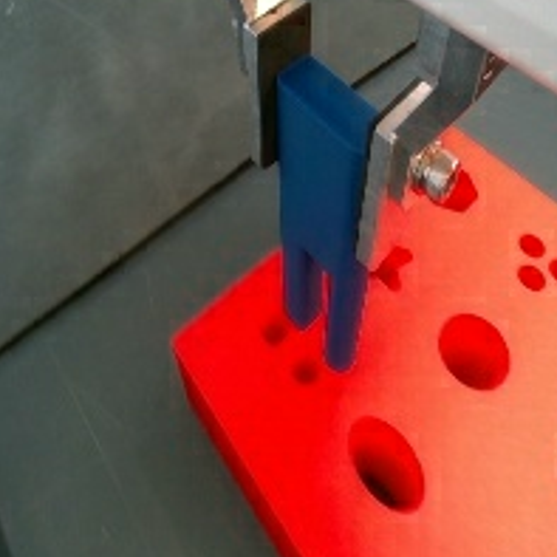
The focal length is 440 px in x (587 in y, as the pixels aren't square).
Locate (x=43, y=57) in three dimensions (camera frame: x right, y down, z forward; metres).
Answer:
(-0.156, -0.110, 0.299)

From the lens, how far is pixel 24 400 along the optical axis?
27.7cm

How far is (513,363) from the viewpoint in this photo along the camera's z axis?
22.0 centimetres

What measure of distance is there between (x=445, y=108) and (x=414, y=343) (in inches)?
5.48

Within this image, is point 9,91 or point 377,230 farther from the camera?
point 9,91

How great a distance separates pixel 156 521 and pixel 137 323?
102 millimetres

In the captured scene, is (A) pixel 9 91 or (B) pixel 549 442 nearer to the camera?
(B) pixel 549 442

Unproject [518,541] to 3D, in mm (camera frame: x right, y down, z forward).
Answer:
(100, 82, 179)

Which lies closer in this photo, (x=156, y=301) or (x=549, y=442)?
(x=549, y=442)

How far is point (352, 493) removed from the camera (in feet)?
0.630

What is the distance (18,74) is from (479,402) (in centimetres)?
31.4

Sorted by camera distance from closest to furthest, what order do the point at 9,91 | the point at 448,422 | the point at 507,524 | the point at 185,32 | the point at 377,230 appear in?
the point at 377,230
the point at 507,524
the point at 448,422
the point at 9,91
the point at 185,32

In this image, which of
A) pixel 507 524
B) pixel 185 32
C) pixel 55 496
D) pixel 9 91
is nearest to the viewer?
pixel 507 524

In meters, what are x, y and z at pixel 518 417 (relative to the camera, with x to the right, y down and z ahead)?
(0.115, 0.050, 0.205)

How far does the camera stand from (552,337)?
0.226 meters

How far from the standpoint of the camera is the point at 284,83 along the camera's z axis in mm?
136

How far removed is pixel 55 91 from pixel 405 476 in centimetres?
28.4

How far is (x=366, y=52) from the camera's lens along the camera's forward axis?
42.5 cm

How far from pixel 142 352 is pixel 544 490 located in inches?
9.09

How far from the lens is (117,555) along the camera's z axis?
230 millimetres

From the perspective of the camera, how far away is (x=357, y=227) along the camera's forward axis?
0.139 meters

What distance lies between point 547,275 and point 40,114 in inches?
12.83

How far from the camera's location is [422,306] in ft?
0.783
